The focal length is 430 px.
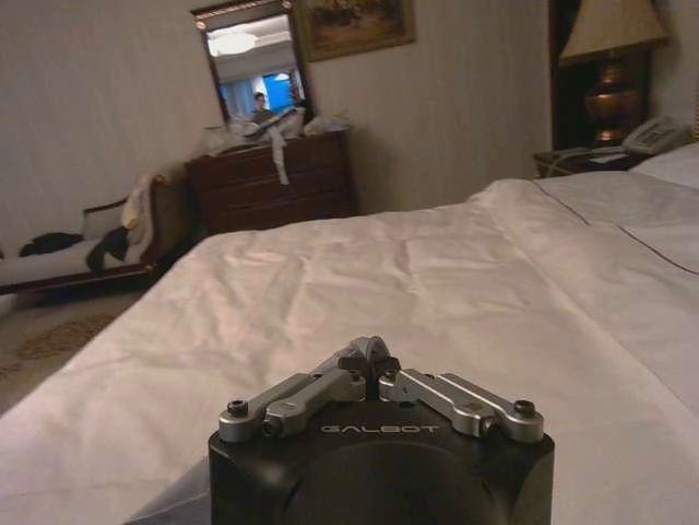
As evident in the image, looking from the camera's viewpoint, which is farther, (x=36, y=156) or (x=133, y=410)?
(x=36, y=156)

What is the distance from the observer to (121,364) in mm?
837

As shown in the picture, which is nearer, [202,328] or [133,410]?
[133,410]

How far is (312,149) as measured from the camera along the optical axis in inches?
118.54

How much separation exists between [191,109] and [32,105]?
1340 millimetres

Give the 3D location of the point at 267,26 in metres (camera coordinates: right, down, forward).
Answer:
(-0.576, -1.786, 3.172)

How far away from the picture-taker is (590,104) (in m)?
2.106

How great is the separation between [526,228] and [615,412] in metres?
0.662

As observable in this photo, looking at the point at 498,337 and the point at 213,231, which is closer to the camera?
the point at 498,337

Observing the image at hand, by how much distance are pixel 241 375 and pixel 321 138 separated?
98.58 inches

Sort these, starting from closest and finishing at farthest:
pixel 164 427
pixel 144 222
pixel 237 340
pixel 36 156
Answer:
pixel 164 427 → pixel 237 340 → pixel 144 222 → pixel 36 156

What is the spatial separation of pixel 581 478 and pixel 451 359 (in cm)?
25.4

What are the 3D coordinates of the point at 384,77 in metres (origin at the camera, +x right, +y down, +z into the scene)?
(0.317, -1.465, 3.308)

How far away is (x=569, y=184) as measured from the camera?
1.345 metres

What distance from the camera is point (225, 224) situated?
3.230 metres

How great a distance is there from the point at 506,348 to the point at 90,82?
392.7 cm

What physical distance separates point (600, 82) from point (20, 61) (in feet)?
13.520

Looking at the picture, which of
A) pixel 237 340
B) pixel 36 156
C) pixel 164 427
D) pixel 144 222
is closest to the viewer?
pixel 164 427

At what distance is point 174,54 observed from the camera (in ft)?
10.866

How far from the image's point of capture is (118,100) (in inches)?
135.78

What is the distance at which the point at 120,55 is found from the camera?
332.9cm

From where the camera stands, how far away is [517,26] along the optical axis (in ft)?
10.333

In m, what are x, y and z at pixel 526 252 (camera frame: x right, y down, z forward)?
(0.431, -0.032, 1.003)
